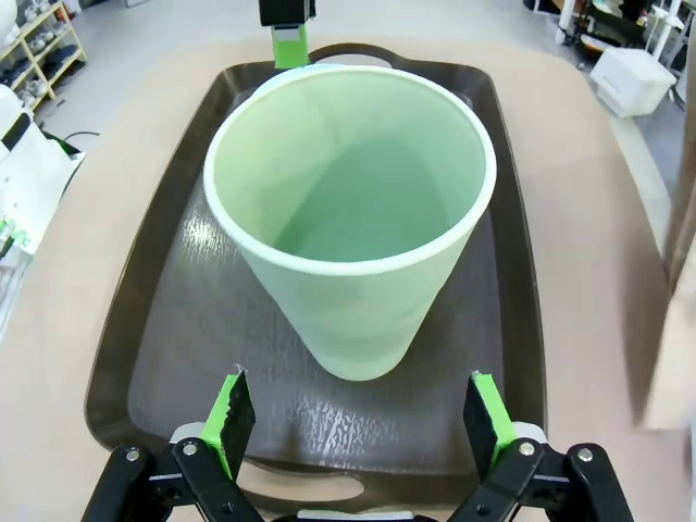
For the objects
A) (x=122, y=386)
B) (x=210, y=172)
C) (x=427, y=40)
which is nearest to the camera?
(x=210, y=172)

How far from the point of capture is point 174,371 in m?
0.240

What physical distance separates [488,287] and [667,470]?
0.636ft

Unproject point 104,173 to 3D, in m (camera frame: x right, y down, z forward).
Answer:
(-0.263, -0.102, 0.351)

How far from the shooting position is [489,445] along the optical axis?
10.3 centimetres

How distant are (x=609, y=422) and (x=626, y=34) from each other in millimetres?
2601

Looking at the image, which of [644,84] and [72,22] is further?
[72,22]

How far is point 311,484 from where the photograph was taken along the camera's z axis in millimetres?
207

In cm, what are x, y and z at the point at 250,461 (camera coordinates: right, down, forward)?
(-6.1, 11.4, 21.1)

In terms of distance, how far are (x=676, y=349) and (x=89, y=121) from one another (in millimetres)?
2592

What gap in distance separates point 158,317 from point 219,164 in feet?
0.615

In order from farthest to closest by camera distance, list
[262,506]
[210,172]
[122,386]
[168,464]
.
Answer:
[122,386]
[262,506]
[210,172]
[168,464]

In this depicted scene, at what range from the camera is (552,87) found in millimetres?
389

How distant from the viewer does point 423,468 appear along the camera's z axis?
0.670 feet

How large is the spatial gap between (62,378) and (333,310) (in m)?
0.269

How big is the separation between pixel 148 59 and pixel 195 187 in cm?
256.5

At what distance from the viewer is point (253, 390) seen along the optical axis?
0.232 metres

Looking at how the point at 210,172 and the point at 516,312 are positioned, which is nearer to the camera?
the point at 210,172

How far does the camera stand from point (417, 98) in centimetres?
13.4

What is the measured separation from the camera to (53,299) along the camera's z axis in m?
0.280

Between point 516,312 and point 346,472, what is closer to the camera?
point 346,472

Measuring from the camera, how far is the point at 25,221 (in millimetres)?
434

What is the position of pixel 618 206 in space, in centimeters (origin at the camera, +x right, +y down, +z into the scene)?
(23.9, -5.8, 29.9)
